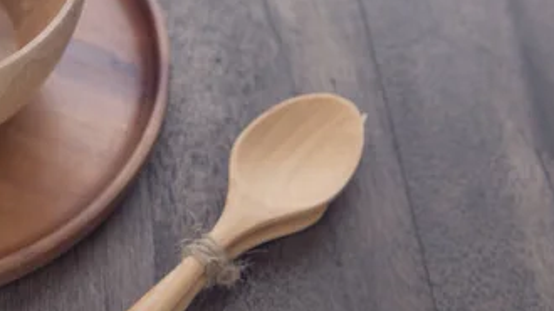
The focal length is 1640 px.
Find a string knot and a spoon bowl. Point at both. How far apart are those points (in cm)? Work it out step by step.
String knot: at (212, 261), depth ≈ 54.7 cm
Spoon bowl: at (289, 163), depth ≈ 58.4 cm
Offset across the image ≈ 4.3 cm
Depth offset = 58.4 - 54.7 = 3.7 cm
Distance = √(offset across the image² + depth offset²) = √(4.3² + 3.7²) = 5.7 cm
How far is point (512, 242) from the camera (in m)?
0.579
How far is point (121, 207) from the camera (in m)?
0.576
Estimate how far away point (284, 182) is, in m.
0.577
